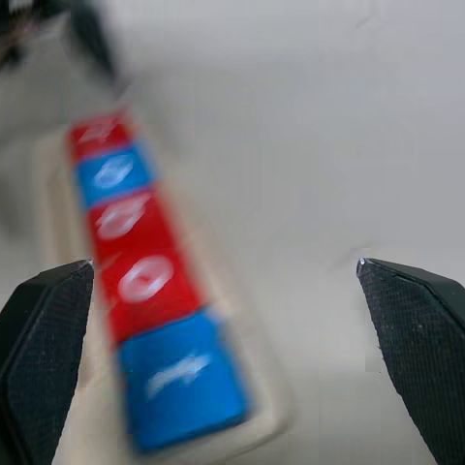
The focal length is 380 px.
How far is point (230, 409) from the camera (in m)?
0.103
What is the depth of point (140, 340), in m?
0.116
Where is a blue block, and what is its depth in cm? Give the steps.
Position in the image: (185, 389)
Edge pixels: (156, 330), (196, 436)
Size in pixels = sqrt((196 - 156)**2 + (436 - 330)**2) = 113 px
Actual size ~ 3.1 cm
Distance from the camera = focal length * actual size / size in pixels = 380 * 3.1 / 113 = 10.4 cm
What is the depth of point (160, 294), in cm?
12.6
